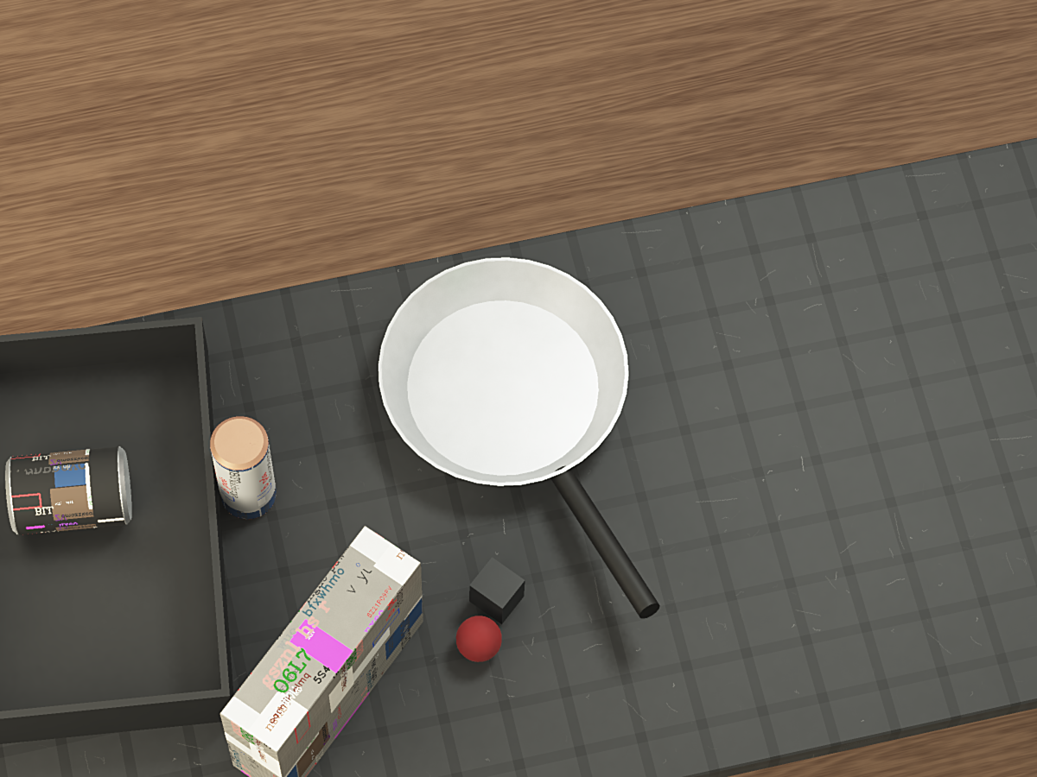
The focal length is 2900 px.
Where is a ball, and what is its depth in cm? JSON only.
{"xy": [479, 639], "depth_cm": 267.4}
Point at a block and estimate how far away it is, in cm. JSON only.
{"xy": [497, 590], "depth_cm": 269.0}
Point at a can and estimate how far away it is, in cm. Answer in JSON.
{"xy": [244, 467], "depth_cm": 264.2}
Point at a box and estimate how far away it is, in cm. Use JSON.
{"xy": [326, 660], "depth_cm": 253.8}
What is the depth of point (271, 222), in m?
3.69
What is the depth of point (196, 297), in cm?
364.6
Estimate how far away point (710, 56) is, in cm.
380.0
